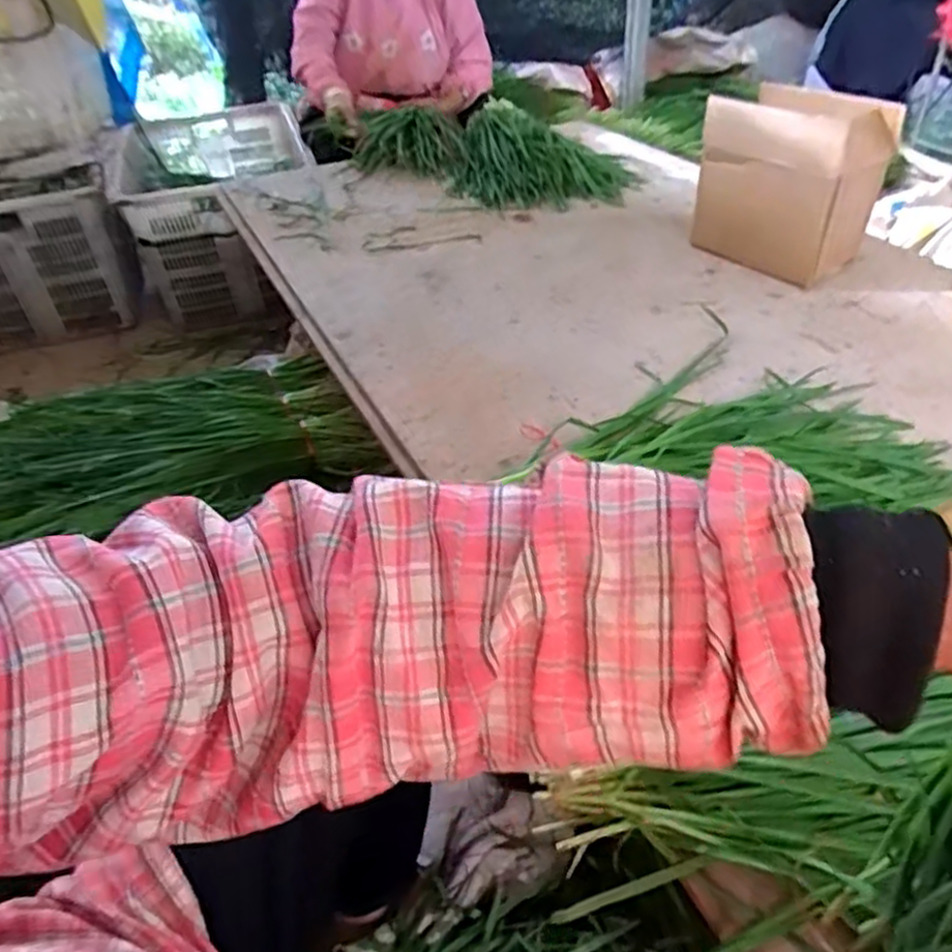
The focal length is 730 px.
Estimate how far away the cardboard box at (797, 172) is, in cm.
108.2
